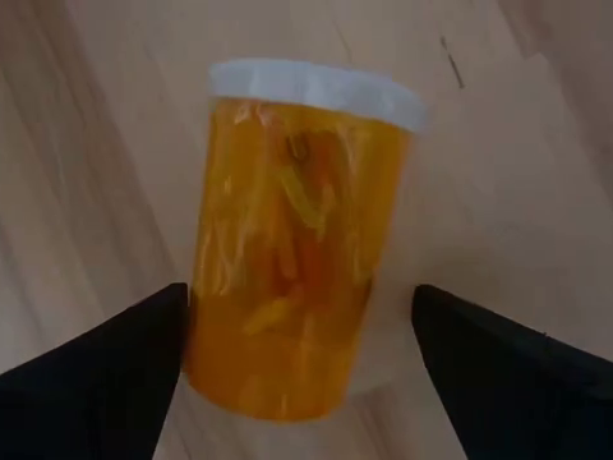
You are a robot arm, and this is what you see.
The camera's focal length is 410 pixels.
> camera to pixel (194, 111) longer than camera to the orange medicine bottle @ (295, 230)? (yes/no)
yes
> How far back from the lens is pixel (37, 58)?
120 millimeters
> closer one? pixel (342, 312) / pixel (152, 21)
pixel (342, 312)
